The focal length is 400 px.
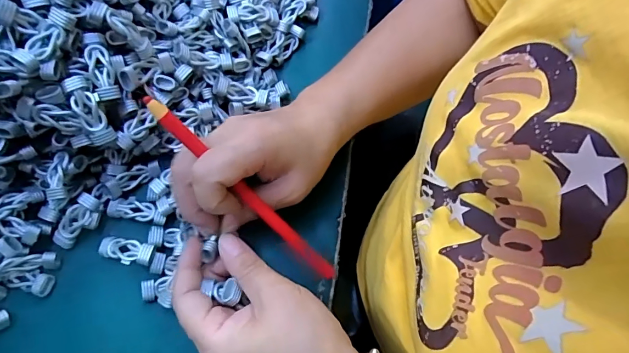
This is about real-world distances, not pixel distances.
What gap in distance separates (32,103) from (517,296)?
294 mm

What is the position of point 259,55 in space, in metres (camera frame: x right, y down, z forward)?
(-0.048, -0.106, 0.348)

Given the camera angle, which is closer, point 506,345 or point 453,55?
point 506,345

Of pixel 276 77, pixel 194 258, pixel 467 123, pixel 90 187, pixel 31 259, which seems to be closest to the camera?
pixel 467 123

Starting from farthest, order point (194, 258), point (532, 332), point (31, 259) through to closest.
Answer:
point (31, 259) > point (194, 258) > point (532, 332)

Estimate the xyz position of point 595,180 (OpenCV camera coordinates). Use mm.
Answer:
(103, 2, 146)

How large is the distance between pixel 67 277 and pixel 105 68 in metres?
0.152

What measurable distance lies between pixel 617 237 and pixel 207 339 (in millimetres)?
193

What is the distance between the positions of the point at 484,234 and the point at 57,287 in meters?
0.285

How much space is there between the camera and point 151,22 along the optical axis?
0.306m

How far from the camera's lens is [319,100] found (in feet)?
0.929

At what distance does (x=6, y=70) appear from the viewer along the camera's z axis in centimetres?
24.2

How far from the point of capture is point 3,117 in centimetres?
26.9

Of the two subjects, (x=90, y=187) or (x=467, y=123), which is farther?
(x=90, y=187)

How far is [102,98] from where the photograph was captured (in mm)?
267

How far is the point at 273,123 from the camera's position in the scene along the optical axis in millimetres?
249

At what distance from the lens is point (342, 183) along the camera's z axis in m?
0.323

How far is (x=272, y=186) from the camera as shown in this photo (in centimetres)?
25.9

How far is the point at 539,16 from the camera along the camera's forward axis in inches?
7.07

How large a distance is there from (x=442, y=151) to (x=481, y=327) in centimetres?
9.9

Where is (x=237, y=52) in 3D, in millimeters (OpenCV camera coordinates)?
(-66, -107, 341)

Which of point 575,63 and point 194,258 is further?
point 194,258
